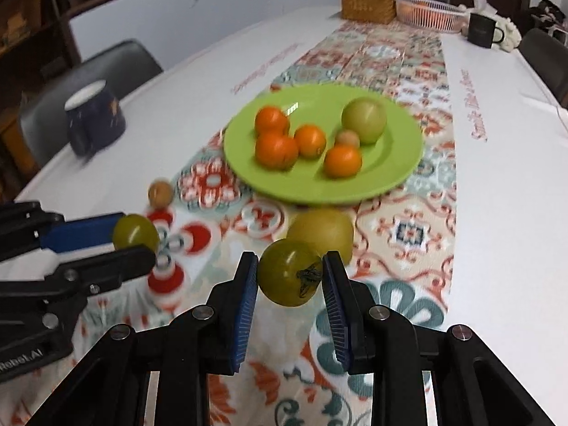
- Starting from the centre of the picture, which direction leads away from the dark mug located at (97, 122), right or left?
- right
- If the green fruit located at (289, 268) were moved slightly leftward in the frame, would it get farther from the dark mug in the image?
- no
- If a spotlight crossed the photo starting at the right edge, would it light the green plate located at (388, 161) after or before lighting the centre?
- before
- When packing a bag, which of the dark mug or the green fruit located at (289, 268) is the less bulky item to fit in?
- the green fruit
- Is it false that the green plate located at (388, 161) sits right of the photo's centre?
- no
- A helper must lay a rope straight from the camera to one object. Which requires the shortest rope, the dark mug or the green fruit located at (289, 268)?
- the green fruit
